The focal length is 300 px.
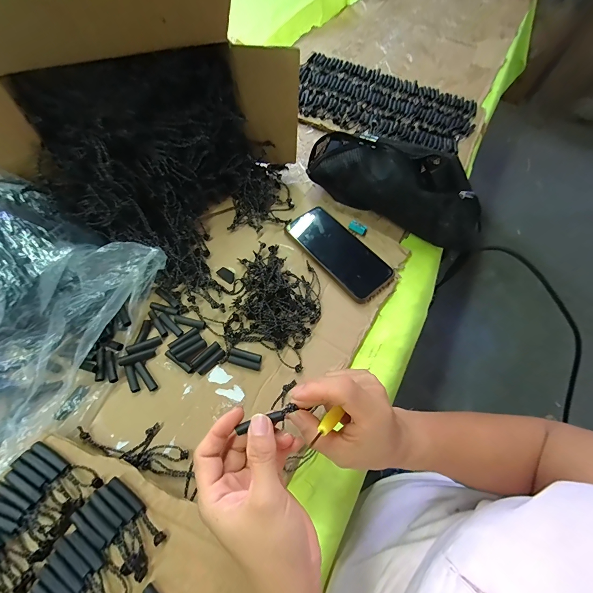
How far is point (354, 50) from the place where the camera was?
0.75 m

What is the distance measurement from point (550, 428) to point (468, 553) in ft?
0.55

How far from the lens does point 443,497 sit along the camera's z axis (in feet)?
1.08

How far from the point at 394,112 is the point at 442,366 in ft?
3.48

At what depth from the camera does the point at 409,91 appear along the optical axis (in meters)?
0.65

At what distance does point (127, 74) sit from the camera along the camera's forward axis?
35.3 centimetres

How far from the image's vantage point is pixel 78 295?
329mm

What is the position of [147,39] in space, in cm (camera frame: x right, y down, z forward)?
(-15.8, -27.1, 31.7)

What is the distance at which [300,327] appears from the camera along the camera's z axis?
0.37 m

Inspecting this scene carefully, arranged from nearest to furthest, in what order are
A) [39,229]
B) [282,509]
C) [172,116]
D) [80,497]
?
1. [282,509]
2. [80,497]
3. [39,229]
4. [172,116]

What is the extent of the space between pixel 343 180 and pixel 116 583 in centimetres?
50.3

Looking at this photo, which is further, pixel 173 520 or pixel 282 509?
pixel 173 520

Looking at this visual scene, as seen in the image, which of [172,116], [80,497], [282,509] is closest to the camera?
[282,509]

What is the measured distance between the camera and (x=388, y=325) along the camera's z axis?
0.41 meters

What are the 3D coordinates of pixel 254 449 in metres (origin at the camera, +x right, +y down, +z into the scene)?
(-0.028, 0.105, 0.205)

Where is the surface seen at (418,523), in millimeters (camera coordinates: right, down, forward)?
(123, 229, 302)

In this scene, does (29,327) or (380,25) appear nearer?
(29,327)

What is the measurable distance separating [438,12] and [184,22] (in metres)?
0.97

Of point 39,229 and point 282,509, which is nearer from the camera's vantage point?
point 282,509

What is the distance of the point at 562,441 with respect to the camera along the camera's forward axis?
0.919 feet

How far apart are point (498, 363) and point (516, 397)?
142 millimetres

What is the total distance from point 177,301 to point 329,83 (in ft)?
1.94

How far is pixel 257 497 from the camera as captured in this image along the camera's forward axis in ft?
0.62
